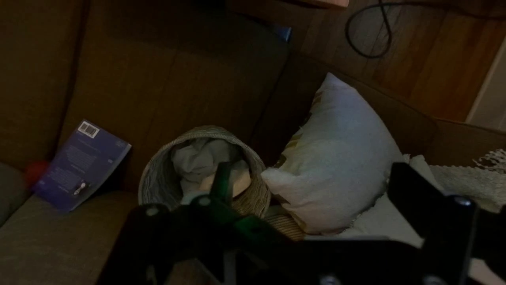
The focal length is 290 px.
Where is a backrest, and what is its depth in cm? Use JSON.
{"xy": [39, 23], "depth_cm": 76.4}
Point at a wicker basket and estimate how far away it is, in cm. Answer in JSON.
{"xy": [160, 190], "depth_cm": 73.2}
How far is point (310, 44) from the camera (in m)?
1.310
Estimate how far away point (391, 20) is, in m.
1.308
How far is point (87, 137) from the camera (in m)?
0.836
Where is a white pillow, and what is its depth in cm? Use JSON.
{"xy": [341, 152], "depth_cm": 65.1}
